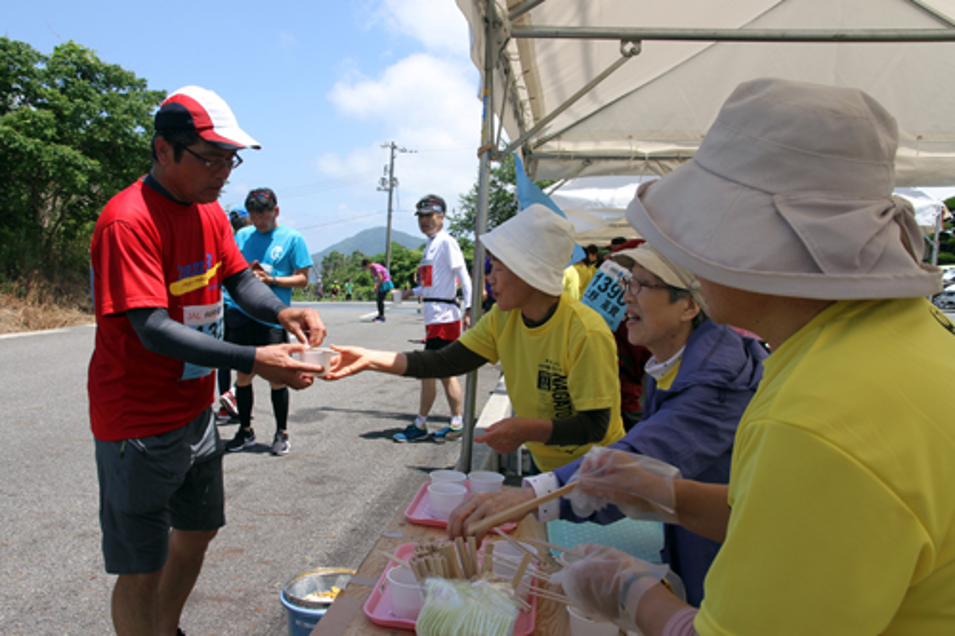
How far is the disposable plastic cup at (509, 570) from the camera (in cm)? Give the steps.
Opposite edges: (495, 542), (525, 594)
Physical size ≈ 16.3 cm
Size in the image = √((525 − 495)² + (594 − 542)²) = 60 px
Focal length ≈ 610 px
Depth = focal length × physical size ÷ size in the image = 610 × 16.3 ÷ 60 = 165.7 cm
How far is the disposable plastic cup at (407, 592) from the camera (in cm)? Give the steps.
Opposite edges: (401, 565), (410, 619)
Physical size ≈ 13.1 cm
Size in the image = √((410 − 401)² + (619 − 565)²) = 55 px
Depth = focal length × physical size ÷ size in the image = 610 × 13.1 ÷ 55 = 145.3 cm
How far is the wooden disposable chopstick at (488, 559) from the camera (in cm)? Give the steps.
Opposite edges: (488, 542), (487, 576)
Physical size ≈ 8.8 cm
Size in the image = √((488 − 487)² + (576 − 542)²) = 34 px
Depth = focal length × physical size ÷ size in the image = 610 × 8.8 ÷ 34 = 157.9 cm
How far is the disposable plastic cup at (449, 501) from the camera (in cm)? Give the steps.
Opposite edges: (445, 481), (445, 521)
Physical size ≈ 12.8 cm
Size in the image = 521 − 481 = 40 px
Depth = focal length × physical size ÷ size in the image = 610 × 12.8 ÷ 40 = 195.2 cm
